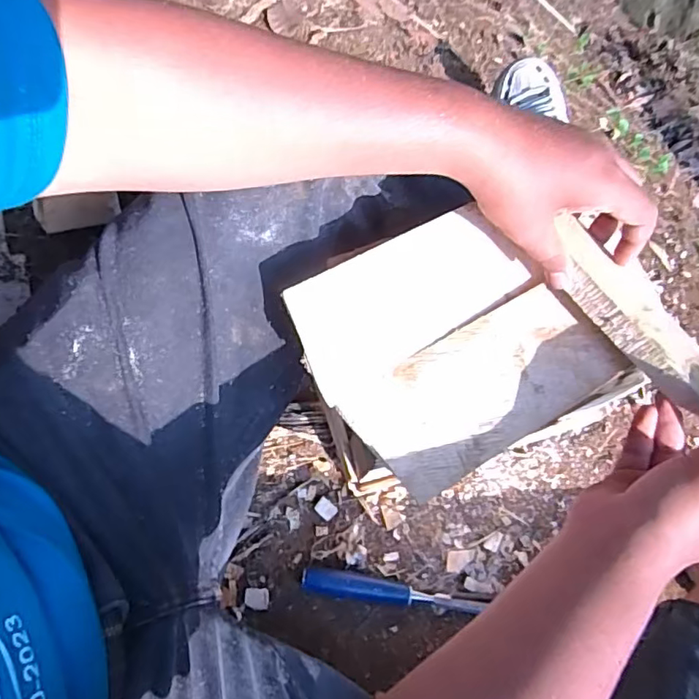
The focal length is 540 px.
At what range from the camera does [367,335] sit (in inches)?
15.27

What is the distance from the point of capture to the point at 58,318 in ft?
1.25

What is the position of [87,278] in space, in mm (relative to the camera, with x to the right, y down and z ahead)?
(-190, -51, 393)

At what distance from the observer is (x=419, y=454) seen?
358mm

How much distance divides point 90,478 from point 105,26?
10.47 inches

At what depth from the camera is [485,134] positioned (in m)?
0.31

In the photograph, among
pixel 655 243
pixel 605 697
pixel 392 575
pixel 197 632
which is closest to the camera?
pixel 605 697

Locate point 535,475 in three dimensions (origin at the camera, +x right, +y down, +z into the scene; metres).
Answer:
(0.212, 0.143, 0.617)

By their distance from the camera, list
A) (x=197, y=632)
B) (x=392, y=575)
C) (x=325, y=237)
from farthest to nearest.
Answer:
(x=392, y=575)
(x=325, y=237)
(x=197, y=632)

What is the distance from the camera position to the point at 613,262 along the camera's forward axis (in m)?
0.40

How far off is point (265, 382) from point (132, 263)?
135 millimetres

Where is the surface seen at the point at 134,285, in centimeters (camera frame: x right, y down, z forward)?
(-15.5, -4.6, 39.0)

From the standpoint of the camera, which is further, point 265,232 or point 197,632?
point 265,232

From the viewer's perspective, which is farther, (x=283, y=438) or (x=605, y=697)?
(x=283, y=438)

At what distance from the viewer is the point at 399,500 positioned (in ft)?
1.89

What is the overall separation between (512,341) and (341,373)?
129 mm

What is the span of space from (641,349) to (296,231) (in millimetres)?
270

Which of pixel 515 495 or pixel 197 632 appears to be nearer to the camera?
pixel 197 632

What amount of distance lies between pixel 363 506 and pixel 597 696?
334mm

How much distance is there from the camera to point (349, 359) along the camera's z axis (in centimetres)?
38.0

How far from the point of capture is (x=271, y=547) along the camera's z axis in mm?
547

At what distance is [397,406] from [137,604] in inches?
8.00

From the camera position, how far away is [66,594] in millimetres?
294
